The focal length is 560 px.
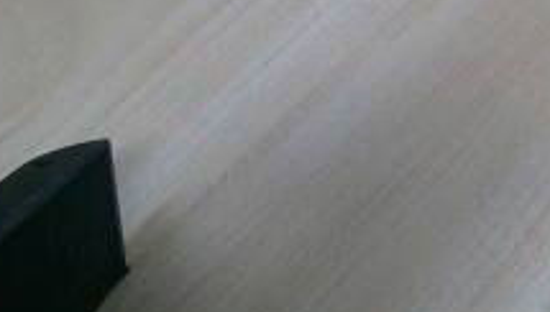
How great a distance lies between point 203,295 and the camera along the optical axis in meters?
0.10

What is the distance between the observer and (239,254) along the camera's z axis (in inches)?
4.00

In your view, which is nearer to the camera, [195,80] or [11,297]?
[11,297]

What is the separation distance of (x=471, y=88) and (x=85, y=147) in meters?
0.07

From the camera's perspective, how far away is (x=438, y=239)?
0.10m

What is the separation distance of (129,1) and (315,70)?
46 millimetres

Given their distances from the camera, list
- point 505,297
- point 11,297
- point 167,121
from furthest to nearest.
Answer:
1. point 167,121
2. point 505,297
3. point 11,297

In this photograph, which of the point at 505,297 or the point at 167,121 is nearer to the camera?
the point at 505,297

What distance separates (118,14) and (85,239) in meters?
0.06

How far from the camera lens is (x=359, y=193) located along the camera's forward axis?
0.340 feet

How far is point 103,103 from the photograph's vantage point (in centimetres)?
11.7

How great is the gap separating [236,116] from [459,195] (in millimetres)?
46

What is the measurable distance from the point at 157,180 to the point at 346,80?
42 mm

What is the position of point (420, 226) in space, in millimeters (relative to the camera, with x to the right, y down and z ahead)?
(27, 13, 100)

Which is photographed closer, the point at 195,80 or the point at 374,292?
the point at 374,292

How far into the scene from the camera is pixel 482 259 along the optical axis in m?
0.10

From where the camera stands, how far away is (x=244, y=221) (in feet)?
0.34

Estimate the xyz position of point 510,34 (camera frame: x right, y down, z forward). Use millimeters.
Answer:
(51, -26, 114)

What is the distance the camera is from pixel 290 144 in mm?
109

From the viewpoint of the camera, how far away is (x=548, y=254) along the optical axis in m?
0.10

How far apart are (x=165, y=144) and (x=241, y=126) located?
15 millimetres

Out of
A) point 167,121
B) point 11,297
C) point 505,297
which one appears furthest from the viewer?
point 167,121

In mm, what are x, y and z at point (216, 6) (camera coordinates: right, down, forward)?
(-13, -33, 124)
